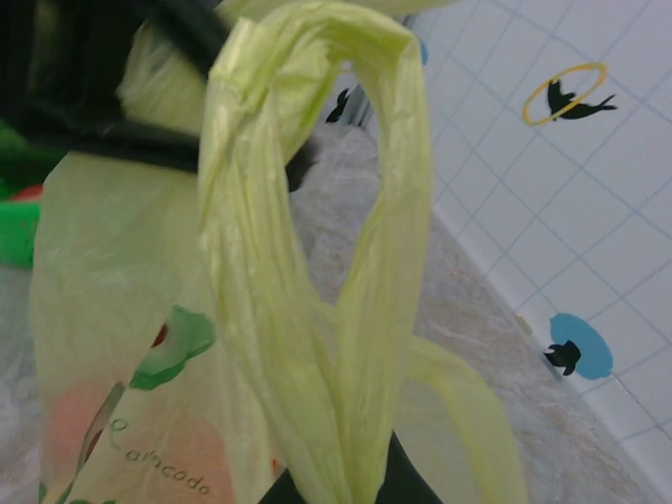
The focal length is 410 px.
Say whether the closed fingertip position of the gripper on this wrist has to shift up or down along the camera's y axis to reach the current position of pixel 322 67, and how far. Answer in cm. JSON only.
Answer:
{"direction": "up", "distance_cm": 7.6}

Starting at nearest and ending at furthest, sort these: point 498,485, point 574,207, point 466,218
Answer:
point 498,485
point 574,207
point 466,218

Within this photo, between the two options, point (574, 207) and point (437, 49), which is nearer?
point (574, 207)

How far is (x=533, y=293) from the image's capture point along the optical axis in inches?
22.17

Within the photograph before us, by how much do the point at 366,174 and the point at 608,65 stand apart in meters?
0.349

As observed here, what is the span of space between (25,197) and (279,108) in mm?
374

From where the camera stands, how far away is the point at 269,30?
0.087 metres

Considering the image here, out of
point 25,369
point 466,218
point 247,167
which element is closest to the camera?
point 247,167

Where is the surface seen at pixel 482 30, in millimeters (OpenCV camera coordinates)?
(210, -328, 602)

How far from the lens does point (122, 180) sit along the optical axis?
0.127m

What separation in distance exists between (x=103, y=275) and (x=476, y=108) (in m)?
0.603

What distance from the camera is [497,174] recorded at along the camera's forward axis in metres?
0.599

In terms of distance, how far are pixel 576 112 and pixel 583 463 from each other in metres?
0.400

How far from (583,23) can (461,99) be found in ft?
0.618

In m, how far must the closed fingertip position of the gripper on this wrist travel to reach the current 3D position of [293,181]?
0.054

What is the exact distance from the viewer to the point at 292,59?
89 mm

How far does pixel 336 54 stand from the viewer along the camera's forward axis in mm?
93

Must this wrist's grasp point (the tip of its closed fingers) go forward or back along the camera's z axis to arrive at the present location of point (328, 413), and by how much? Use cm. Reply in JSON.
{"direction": "back", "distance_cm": 1.9}

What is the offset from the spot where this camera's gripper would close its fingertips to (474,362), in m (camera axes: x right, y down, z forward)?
(0.150, 0.090, 0.369)

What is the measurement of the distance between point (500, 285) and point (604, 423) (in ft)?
0.699

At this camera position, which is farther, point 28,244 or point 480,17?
point 480,17

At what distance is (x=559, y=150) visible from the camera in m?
0.521

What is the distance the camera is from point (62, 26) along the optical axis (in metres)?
0.101

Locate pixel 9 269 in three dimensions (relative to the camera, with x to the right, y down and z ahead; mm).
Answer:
(-276, 14, 339)

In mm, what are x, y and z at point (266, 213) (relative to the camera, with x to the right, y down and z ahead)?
(-15, -8, 83)

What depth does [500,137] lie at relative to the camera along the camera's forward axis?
0.590 meters

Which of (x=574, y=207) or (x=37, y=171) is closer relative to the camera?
(x=37, y=171)
